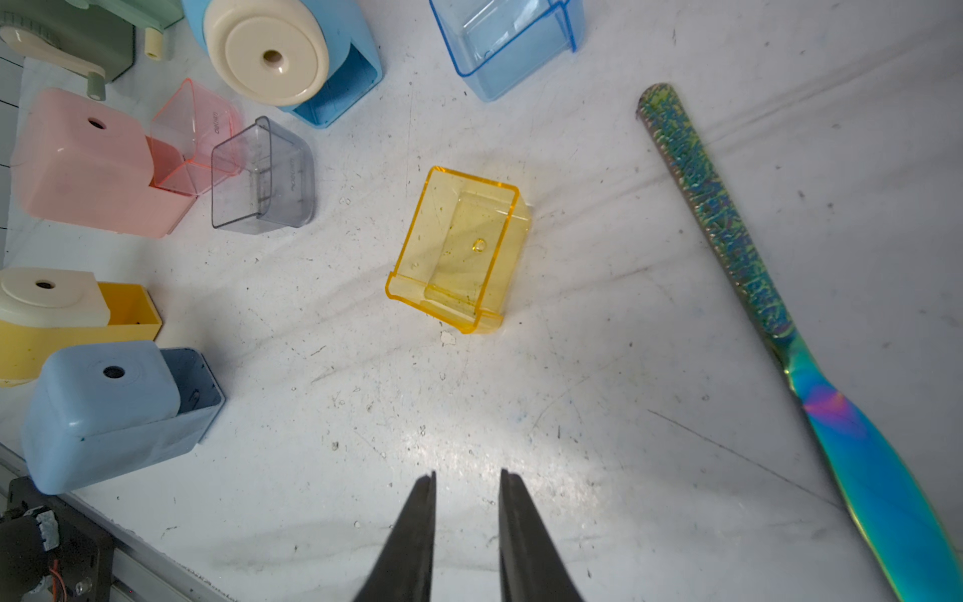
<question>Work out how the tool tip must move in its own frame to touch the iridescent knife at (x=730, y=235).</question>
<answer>right by 9.9 cm, then up by 5.1 cm, then forward by 6.4 cm</answer>
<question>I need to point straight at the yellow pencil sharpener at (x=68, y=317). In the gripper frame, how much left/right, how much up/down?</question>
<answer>left by 26.7 cm, then down by 2.1 cm</answer>
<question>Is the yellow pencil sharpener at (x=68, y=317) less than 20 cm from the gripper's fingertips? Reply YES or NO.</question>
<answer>NO</answer>
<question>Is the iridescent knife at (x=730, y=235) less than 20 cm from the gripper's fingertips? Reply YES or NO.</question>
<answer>YES</answer>
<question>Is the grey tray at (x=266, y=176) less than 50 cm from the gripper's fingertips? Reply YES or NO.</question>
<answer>YES</answer>
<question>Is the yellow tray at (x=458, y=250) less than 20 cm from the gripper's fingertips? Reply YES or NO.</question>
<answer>YES</answer>
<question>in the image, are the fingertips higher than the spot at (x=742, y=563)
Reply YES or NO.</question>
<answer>YES</answer>
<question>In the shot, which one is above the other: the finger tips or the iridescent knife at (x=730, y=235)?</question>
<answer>the iridescent knife at (x=730, y=235)</answer>
